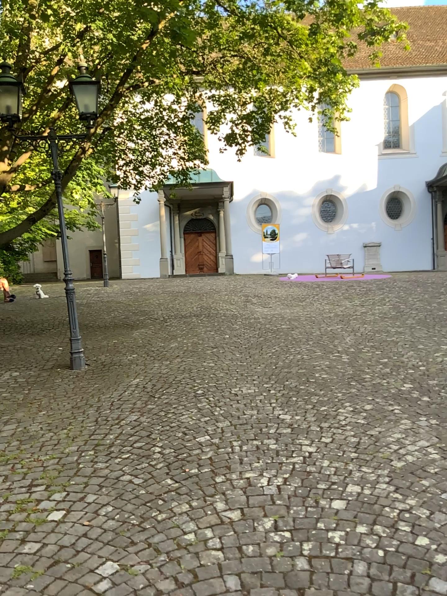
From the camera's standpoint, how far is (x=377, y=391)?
4.15m

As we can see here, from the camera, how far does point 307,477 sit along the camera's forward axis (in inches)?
107

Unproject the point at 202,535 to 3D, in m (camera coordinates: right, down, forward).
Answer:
(-0.09, 1.11, 2.24)

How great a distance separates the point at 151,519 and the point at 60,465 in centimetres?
101

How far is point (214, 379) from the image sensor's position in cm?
487

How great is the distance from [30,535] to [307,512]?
1321mm

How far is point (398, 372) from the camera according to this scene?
15.2 ft

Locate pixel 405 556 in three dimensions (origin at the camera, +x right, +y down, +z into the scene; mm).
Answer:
(734, 1065, 1989)

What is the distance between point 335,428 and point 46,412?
2.51m

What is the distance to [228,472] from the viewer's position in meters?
2.83

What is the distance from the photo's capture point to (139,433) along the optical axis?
3.60 metres

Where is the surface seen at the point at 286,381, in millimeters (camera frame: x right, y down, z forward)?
(600, 849, 4652)

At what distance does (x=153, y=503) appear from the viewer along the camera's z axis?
101 inches

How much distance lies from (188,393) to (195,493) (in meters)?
1.86

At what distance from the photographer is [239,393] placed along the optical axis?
4359 mm

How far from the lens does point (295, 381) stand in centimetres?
463
